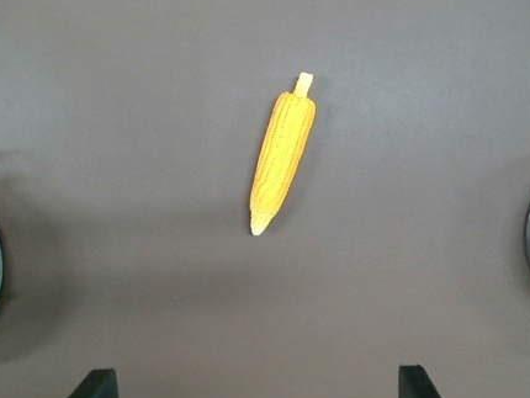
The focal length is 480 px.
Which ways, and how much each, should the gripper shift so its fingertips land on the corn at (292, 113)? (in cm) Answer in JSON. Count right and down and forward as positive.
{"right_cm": 1.7, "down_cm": -11.4, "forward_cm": 43.1}
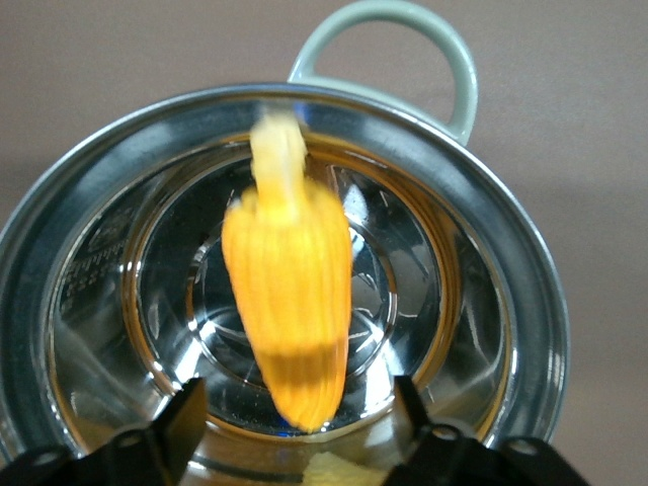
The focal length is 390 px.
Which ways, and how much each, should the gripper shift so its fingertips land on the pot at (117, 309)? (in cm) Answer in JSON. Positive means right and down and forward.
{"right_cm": -10.5, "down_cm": -1.7, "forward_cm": 5.8}
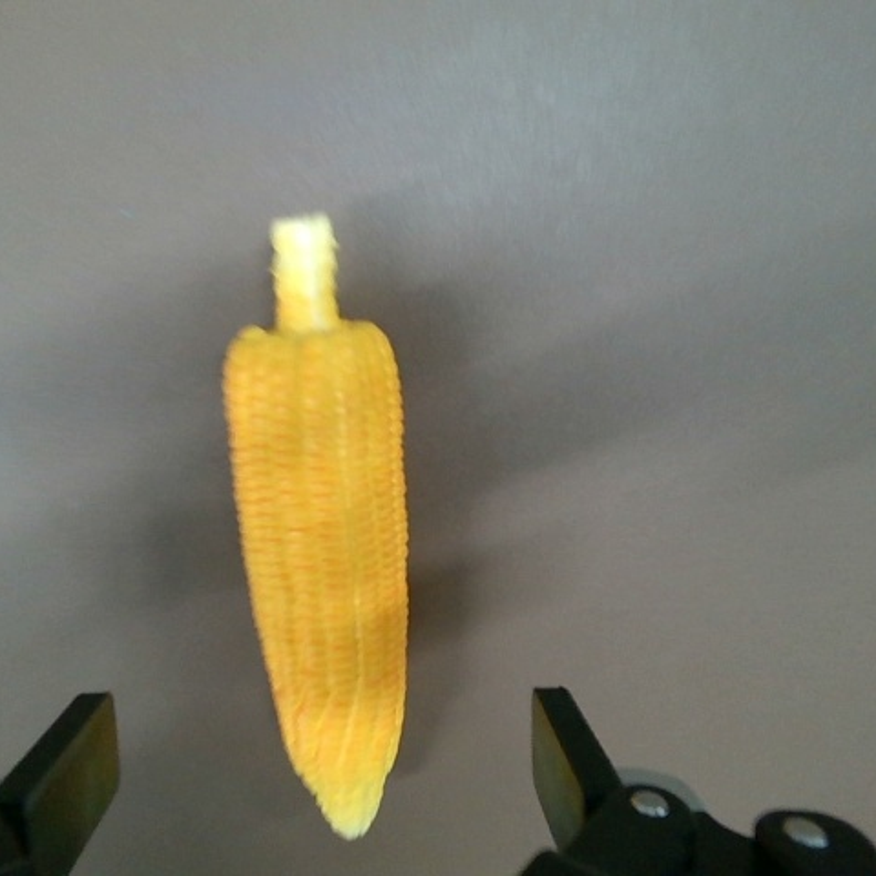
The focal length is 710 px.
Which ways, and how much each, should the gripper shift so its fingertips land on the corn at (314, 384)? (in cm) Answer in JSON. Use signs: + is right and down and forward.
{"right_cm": -0.5, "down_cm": -7.1, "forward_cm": 4.0}
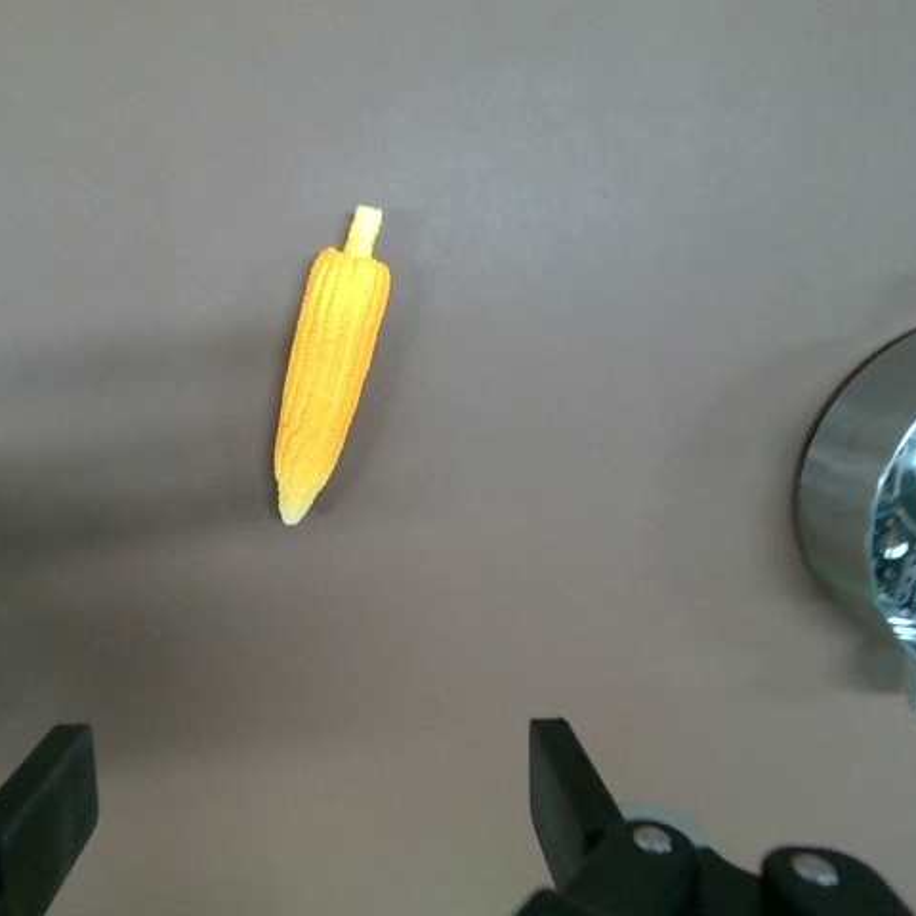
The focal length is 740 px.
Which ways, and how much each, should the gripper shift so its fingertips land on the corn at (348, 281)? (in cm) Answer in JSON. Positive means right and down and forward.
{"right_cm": 0.5, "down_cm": -13.5, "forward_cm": 30.3}
